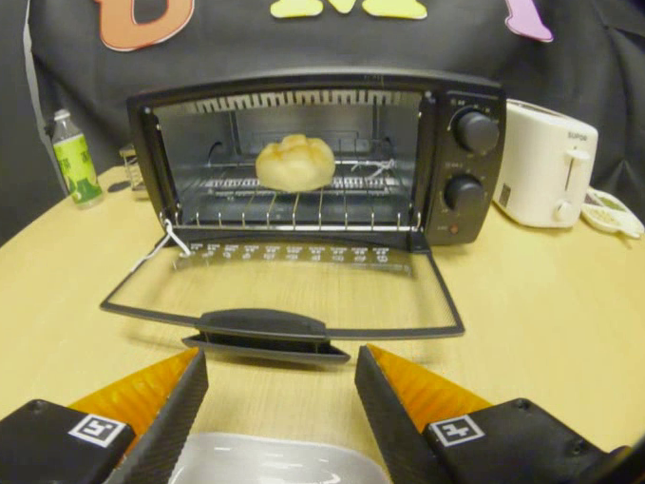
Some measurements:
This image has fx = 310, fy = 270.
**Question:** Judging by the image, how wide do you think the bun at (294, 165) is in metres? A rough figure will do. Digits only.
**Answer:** 0.07

